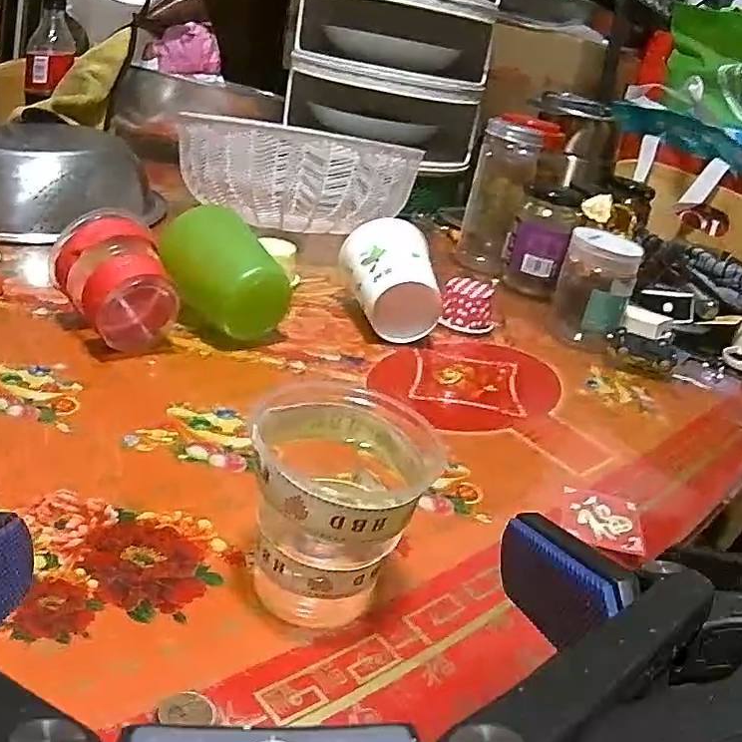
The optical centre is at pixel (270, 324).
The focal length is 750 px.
Input: What is the position of the steel colander expressed in the camera frame? Axes: x right, y down, z forward. Answer in centimeters.
Output: (-20.5, -15.0, 63.4)
